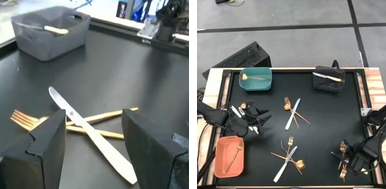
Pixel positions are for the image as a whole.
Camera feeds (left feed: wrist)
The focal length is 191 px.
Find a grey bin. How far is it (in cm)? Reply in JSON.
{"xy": [49, 33], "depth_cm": 44.4}
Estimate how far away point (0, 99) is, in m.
0.367
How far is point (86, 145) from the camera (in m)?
0.297
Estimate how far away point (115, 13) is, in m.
3.462
